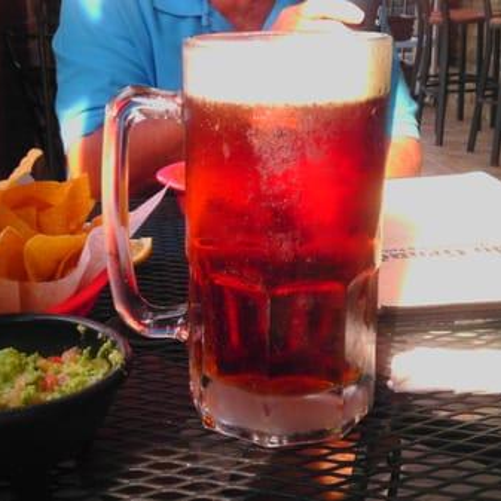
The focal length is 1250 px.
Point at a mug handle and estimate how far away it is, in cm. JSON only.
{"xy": [119, 211], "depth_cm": 64.9}
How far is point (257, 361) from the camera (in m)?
0.631
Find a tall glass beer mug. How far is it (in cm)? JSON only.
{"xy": [269, 226], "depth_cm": 60.8}
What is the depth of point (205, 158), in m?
0.621
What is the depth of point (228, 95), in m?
0.600
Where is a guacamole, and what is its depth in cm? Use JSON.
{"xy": [8, 373], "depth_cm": 61.0}
